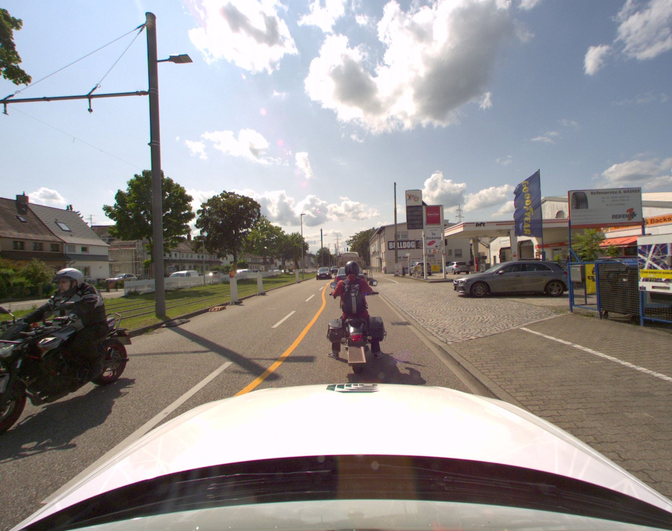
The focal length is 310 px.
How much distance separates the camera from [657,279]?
5.38 metres

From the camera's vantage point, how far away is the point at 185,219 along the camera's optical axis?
26.2 m

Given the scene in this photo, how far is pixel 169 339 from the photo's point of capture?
24.3 feet

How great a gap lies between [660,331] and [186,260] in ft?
228

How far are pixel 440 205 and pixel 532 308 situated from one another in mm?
17706

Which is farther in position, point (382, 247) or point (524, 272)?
point (382, 247)

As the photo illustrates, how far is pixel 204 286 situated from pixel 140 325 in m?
27.9

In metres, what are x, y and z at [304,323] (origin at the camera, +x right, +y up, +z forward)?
(-0.85, -1.56, 8.53)

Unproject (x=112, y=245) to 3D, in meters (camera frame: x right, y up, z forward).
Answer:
(-34.08, 3.03, 48.92)

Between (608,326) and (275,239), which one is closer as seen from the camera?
(608,326)

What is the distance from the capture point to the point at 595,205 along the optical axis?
7.98 meters

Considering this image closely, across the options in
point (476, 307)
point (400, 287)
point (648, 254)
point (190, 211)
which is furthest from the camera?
point (190, 211)

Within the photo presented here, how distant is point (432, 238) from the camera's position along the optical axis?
83.1 feet

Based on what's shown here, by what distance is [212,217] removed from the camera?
131 feet

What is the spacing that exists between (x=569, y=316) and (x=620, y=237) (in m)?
25.3

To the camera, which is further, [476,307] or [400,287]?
[400,287]

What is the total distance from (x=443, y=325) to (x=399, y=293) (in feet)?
27.7

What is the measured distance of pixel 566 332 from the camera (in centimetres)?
598

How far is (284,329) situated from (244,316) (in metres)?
3.15

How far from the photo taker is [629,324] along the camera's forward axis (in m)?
6.22

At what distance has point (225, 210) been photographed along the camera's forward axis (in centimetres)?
3954

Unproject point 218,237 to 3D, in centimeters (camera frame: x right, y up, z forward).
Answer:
(-1421, 332, 3839)

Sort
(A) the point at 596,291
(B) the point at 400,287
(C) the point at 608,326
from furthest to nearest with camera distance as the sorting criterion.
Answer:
(B) the point at 400,287
(A) the point at 596,291
(C) the point at 608,326
